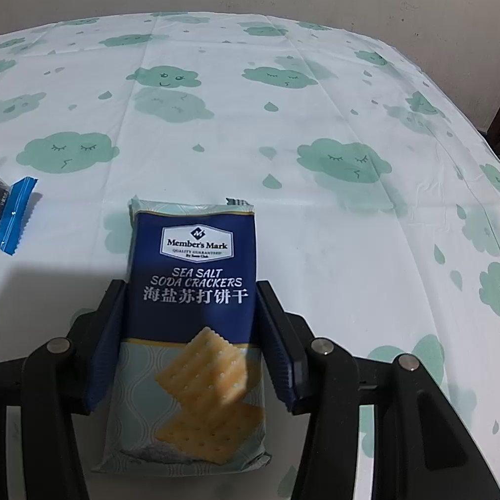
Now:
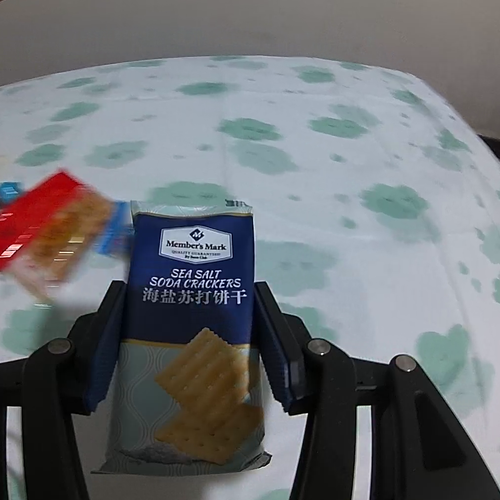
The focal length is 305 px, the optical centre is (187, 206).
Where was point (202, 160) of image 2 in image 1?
[98, 108]
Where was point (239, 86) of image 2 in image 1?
[169, 37]
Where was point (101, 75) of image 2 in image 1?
[33, 35]
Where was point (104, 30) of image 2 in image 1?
out of view
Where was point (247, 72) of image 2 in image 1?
[185, 25]
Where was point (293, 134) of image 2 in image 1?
[219, 82]
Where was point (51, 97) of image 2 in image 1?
out of view
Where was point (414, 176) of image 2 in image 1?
[375, 135]
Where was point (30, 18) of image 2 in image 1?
out of view
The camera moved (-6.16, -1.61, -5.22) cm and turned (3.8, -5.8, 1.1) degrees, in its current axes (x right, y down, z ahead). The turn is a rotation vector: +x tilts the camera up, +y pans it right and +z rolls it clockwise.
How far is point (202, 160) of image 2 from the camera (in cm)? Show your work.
In image 1: (98, 108)
Lens distortion: too large to triangulate
Estimated depth ≈ 28.3 cm
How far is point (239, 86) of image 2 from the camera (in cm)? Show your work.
In image 1: (169, 37)
Lens distortion: too large to triangulate
Estimated depth ≈ 38.9 cm
